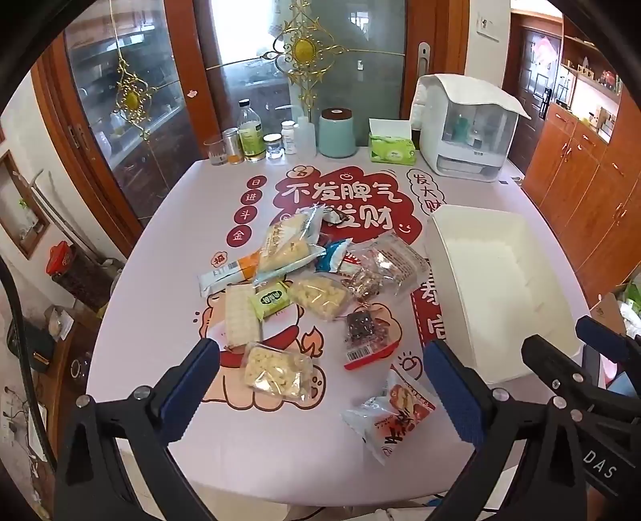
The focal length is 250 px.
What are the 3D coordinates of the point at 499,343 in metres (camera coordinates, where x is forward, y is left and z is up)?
(0.324, -0.308, -0.122)

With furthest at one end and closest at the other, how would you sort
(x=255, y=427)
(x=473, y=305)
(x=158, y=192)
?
1. (x=158, y=192)
2. (x=473, y=305)
3. (x=255, y=427)

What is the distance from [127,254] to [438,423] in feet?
5.159

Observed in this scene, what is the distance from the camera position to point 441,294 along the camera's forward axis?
14.47 inches

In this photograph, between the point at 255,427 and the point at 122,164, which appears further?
the point at 122,164

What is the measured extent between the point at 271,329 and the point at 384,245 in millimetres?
229

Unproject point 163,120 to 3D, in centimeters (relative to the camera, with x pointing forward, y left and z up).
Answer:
(64.9, 57.8, 56.2)

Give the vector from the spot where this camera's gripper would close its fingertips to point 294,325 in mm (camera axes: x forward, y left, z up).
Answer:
(247, 38, -48)

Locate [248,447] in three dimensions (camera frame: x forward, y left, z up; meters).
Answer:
(0.268, 0.097, -0.242)

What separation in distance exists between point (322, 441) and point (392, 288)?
0.875 feet

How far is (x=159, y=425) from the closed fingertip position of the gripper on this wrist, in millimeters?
92

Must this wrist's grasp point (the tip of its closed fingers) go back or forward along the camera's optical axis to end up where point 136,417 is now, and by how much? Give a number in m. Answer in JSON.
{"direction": "back", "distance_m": 0.080}

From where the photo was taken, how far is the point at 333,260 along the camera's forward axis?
0.409 meters

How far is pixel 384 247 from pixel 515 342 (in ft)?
0.990

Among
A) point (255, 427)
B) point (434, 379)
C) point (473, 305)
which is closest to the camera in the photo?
point (434, 379)

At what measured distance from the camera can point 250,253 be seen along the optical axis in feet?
1.535

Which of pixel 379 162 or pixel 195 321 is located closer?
pixel 195 321

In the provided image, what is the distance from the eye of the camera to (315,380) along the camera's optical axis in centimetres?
32.6

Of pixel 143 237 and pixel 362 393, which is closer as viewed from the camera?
pixel 362 393

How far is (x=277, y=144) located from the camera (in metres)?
0.667

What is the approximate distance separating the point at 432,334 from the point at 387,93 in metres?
0.692

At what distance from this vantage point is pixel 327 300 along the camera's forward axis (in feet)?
1.200

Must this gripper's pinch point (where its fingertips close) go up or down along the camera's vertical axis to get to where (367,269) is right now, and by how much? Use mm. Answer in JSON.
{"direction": "up", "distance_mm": 38}

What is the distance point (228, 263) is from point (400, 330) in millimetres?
333

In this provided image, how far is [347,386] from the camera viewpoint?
1.042 ft

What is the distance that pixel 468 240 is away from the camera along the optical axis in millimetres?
450

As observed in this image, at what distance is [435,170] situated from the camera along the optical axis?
0.596m
